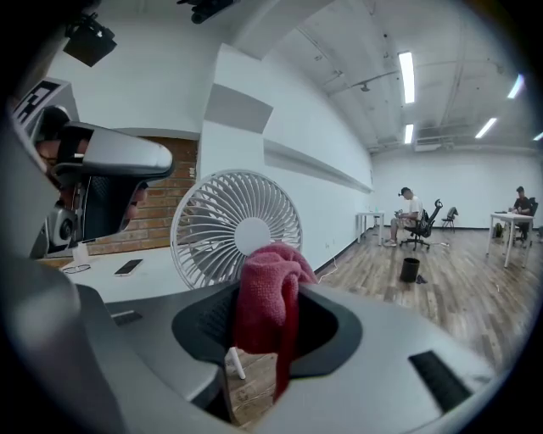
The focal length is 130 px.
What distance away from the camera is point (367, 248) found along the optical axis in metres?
2.228

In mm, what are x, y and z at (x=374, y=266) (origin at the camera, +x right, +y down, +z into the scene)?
(1564, 757, 1535)

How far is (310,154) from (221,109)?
37.70 inches

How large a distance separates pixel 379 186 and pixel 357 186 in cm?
172.3

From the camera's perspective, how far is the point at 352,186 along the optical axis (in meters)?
2.563

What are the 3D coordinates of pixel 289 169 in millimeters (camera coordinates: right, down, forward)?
(198, -477, 1262)

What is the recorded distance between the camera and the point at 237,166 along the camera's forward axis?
2.333 feet

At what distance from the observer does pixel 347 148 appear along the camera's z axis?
2.072m

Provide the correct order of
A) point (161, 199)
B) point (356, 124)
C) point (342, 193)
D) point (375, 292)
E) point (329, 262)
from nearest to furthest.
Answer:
point (161, 199), point (375, 292), point (329, 262), point (342, 193), point (356, 124)

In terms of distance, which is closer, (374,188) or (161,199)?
(161,199)

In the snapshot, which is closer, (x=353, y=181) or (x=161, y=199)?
(x=161, y=199)

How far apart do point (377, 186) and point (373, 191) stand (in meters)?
0.215

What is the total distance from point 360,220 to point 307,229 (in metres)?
2.185

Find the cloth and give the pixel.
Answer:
(267, 297)

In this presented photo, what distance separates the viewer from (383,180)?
3470 mm

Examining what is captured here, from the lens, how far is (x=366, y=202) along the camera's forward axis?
3.433 meters

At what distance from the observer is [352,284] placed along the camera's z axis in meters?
1.263

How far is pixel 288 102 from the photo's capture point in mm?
1057
